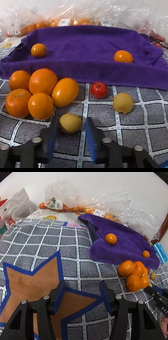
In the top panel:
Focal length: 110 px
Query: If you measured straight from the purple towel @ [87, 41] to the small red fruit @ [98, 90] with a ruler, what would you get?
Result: roughly 0.185 m
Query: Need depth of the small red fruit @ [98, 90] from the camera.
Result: It's 0.139 m away.
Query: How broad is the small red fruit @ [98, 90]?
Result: Best guess: 0.023 m.
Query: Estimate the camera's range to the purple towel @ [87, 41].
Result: Around 0.263 m.
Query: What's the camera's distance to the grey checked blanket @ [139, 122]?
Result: About 0.113 m from the camera.
